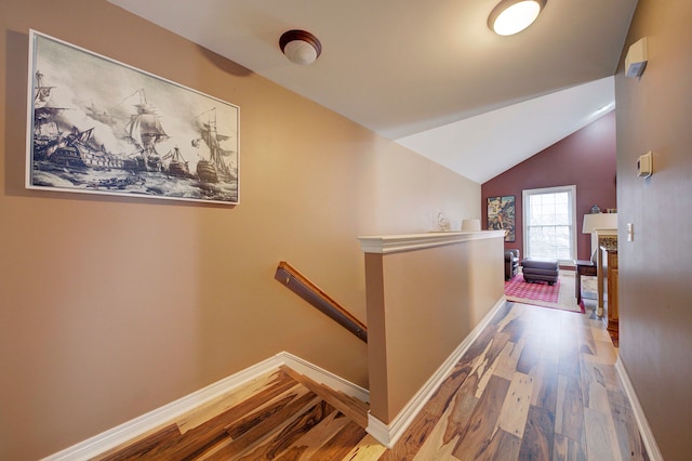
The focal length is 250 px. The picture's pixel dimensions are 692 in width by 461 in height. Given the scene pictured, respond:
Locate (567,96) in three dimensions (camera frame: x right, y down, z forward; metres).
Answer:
(3.54, -2.14, 4.00)

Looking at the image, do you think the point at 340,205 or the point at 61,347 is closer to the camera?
the point at 61,347

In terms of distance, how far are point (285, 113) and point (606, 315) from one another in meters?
3.89

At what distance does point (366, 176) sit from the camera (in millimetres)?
2898

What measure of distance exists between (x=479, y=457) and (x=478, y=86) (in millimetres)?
2447

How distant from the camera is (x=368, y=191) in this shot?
292cm

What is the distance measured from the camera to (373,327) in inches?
51.1

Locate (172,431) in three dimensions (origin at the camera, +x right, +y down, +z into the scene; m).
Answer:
(-0.93, 1.08, 1.35)

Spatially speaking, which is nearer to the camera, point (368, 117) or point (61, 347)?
point (61, 347)

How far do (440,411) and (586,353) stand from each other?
63.5 inches

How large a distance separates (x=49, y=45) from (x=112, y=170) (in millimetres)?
543

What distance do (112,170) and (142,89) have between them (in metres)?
0.46

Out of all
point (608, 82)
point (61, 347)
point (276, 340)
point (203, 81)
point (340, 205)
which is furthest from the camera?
point (608, 82)

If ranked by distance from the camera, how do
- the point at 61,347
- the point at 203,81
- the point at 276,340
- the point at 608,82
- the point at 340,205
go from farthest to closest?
the point at 608,82 → the point at 340,205 → the point at 276,340 → the point at 203,81 → the point at 61,347

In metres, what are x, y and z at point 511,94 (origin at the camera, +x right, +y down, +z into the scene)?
(1.46, -1.19, 2.20)

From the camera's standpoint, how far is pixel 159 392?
1.40 metres

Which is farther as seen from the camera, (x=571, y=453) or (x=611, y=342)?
(x=611, y=342)

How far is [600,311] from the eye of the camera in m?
2.98

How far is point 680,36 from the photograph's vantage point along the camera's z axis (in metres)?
0.90

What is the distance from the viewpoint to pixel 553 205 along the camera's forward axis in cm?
640

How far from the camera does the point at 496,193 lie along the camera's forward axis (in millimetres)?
7156

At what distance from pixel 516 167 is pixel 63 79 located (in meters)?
8.26

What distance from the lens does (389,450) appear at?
4.03 feet
